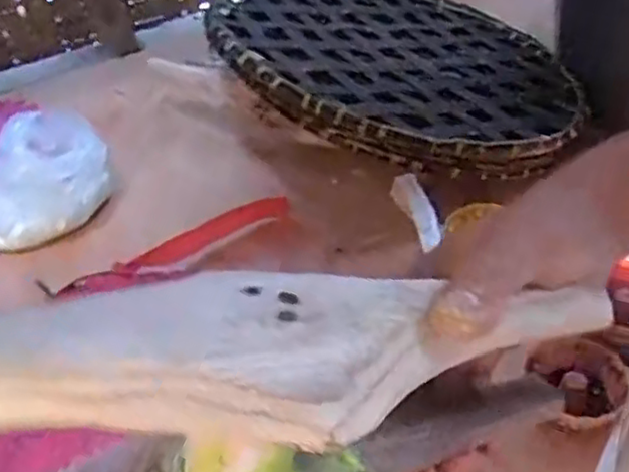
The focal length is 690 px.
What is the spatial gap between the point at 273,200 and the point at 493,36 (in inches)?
11.77

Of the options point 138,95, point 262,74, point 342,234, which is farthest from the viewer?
point 138,95

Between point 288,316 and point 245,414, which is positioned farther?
point 288,316

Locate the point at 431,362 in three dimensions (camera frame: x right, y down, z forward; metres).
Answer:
(0.035, 0.037, 0.205)

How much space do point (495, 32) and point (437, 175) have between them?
249mm

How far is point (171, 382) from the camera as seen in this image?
16.2 centimetres

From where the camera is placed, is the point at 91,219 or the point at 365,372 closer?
the point at 365,372

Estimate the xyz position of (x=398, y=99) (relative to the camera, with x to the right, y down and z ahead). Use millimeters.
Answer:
(66, -107, 545)

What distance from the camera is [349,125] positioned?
1.622 ft

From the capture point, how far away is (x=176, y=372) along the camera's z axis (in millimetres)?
164

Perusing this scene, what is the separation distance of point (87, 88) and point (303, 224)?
1.261 ft

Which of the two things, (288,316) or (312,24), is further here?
(312,24)

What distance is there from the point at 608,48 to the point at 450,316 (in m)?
0.46

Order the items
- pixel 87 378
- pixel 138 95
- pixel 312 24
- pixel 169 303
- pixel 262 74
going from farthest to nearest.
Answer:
1. pixel 138 95
2. pixel 312 24
3. pixel 262 74
4. pixel 169 303
5. pixel 87 378

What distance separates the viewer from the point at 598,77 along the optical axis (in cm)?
61.3

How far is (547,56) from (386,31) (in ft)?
0.52

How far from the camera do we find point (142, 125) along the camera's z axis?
0.71 metres

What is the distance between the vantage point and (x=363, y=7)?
69.6 cm

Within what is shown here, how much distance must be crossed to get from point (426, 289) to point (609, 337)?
259 millimetres

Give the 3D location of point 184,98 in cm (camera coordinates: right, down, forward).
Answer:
(-14.1, -14.8, 73.9)

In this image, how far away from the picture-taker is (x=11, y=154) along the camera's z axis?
0.53 metres

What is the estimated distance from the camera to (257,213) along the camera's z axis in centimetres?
55.9

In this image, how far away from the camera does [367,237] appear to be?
1.842ft
